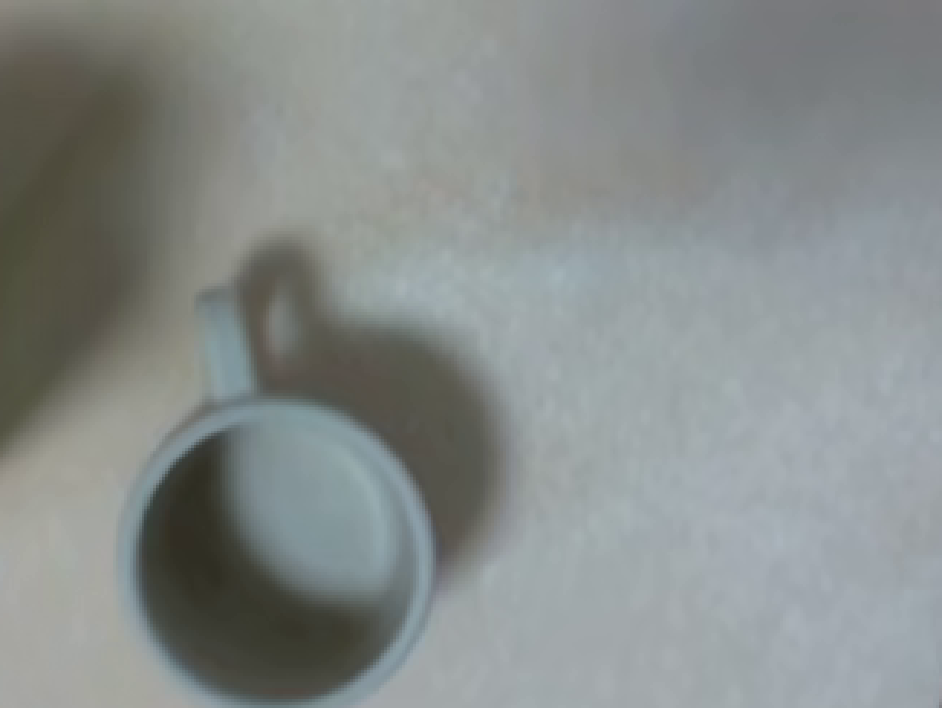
**Judging by the image, how wide do you think the cup near [278, 536] is?**
about 5.6cm

**What's the depth to the cup near [278, 536]?**
about 33.3cm

